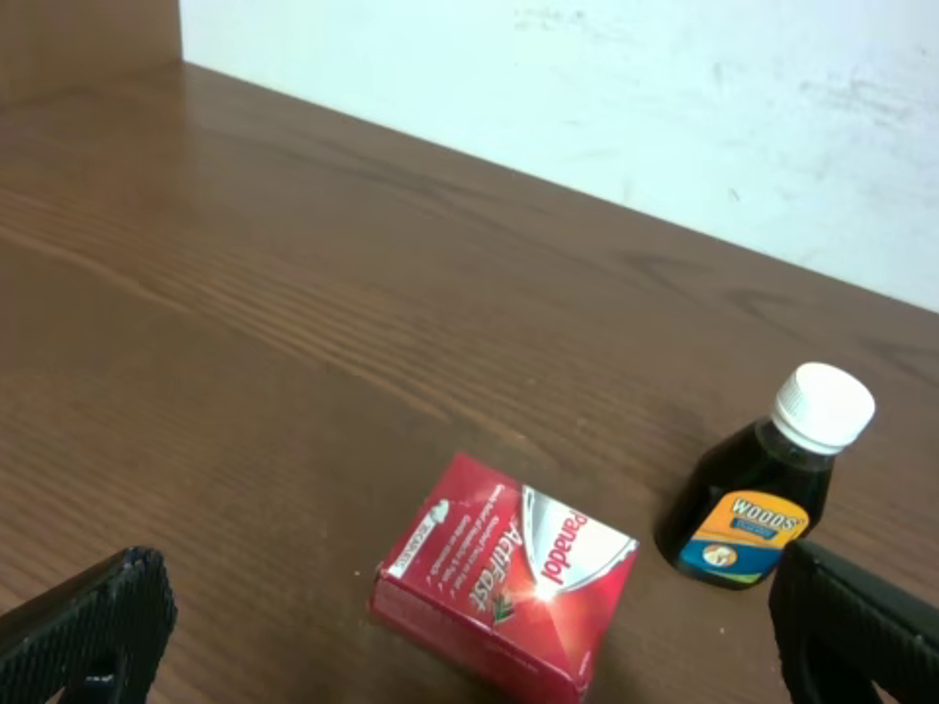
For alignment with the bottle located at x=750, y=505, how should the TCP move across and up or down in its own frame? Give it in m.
The alignment correction needed for the bottle located at x=750, y=505 in the end effector's frame is 0.121 metres to the right and 0.098 metres down.

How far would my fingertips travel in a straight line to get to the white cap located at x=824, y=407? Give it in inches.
Close to 7.6 inches.

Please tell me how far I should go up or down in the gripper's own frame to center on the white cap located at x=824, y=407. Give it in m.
You'd move 0.047 metres down.

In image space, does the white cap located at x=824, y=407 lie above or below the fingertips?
In the frame, the white cap located at x=824, y=407 is above the fingertips.

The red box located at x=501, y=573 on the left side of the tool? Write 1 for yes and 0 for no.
0

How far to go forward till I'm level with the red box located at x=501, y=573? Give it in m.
Looks like 0.109 metres.

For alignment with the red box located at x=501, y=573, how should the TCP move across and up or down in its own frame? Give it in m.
It's 0.018 metres to the right and 0.109 metres down in the gripper's frame.

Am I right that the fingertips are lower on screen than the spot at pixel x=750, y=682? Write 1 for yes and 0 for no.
0.

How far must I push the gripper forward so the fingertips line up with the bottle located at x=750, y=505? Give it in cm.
Roughly 13.5 centimetres ahead of the tips.

